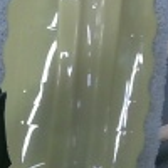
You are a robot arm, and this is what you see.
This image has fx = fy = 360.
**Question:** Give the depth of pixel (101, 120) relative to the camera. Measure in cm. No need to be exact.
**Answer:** 14 centimetres.

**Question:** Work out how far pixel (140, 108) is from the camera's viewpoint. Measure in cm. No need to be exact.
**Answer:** The camera is 15 centimetres from pixel (140, 108).

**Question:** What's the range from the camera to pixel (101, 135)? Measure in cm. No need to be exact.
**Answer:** Estimated at 15 centimetres.

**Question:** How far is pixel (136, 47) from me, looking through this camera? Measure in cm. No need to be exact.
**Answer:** 15 centimetres from the camera.

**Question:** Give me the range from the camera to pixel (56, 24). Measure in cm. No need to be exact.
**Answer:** 14 centimetres, roughly.

